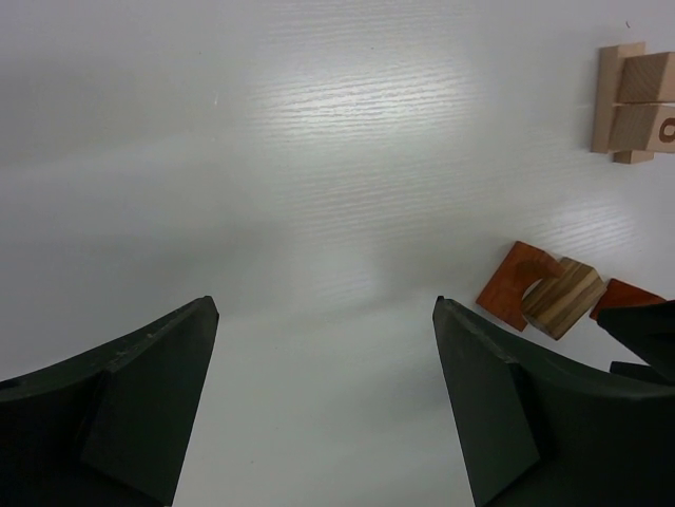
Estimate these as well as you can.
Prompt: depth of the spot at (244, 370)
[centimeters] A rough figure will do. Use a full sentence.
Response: The z-distance from the camera to the spot at (244, 370) is 28 cm.

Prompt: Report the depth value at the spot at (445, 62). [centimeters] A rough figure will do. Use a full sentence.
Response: The camera sees the spot at (445, 62) at a depth of 26 cm.

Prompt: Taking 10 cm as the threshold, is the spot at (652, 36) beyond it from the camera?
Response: Yep.

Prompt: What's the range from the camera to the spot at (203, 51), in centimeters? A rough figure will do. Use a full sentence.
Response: Measured from the camera, the spot at (203, 51) is 22 cm away.

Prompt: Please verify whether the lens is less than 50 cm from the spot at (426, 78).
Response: Yep.

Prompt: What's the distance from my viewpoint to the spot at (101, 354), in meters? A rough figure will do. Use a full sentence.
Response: The spot at (101, 354) sits 0.09 m from the camera.

